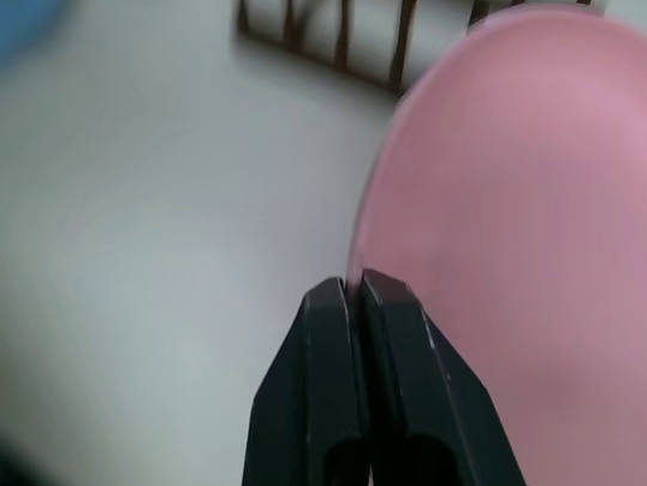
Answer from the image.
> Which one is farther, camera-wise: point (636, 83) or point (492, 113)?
Point (636, 83)
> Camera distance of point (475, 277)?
About 128 millimeters
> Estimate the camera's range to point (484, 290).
About 128 millimeters
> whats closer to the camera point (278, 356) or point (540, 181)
Point (278, 356)
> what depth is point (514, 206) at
About 138 millimeters
